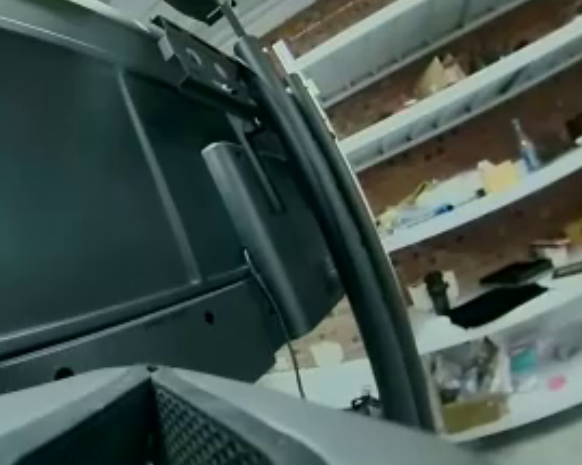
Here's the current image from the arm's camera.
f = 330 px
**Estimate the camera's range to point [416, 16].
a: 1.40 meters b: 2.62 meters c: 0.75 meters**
a: 1.40 meters

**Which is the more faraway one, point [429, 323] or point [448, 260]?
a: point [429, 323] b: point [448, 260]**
b: point [448, 260]

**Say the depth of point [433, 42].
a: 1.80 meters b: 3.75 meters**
a: 1.80 meters

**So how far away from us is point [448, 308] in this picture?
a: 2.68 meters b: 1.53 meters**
b: 1.53 meters

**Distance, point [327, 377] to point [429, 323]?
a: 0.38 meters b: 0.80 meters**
b: 0.80 meters

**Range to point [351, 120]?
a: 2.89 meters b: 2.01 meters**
b: 2.01 meters

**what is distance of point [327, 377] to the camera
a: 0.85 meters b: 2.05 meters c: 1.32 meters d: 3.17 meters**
b: 2.05 meters

